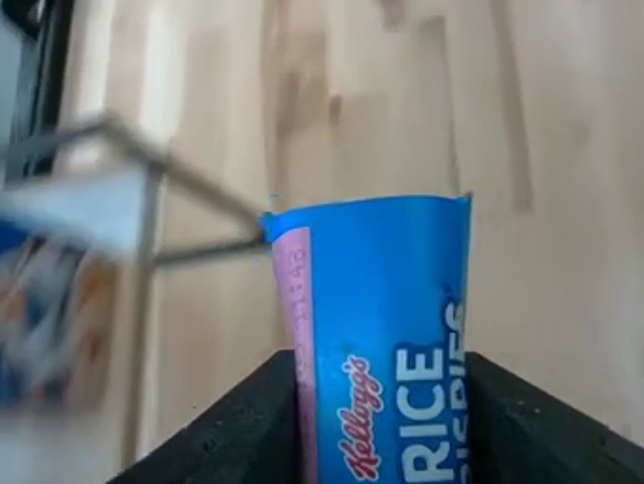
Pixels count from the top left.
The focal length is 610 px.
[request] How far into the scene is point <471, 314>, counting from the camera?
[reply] 14.4 in.
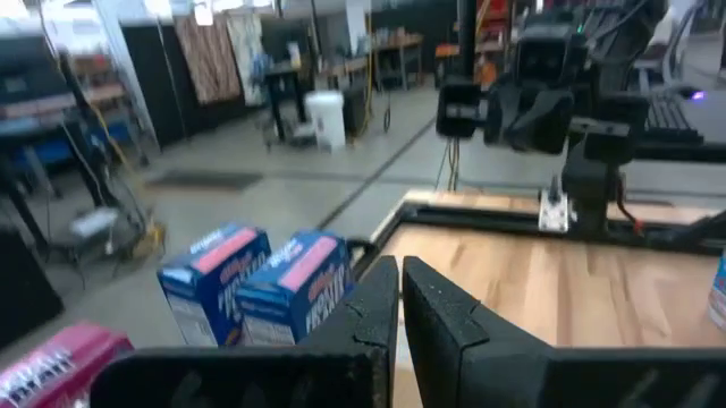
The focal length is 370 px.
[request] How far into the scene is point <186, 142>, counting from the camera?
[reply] 206.5 in.
